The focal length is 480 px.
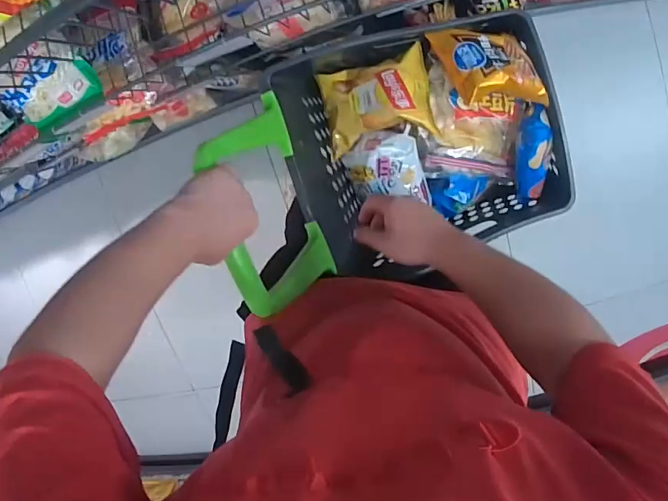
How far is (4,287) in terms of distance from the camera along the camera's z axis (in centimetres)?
156.1

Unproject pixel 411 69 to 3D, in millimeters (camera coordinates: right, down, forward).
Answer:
(125, -302, 741)

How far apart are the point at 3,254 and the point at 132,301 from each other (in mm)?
1552

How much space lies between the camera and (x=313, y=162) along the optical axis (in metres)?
0.765

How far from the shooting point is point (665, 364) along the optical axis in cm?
130.0

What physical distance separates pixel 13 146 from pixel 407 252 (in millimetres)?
743

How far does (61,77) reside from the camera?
61.9 cm

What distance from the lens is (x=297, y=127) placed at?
2.419 feet

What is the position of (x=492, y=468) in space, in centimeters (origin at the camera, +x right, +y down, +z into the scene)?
(9.2, 13.0, 24.9)

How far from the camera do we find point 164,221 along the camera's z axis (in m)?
0.397

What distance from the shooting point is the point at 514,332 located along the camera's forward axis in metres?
0.438

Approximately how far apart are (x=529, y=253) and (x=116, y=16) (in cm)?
119.2

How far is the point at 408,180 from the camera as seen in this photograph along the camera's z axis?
83.5 cm

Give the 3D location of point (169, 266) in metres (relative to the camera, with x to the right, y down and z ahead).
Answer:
(-0.143, 0.014, 0.394)

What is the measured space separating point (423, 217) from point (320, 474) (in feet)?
1.135

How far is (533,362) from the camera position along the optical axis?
1.354 feet
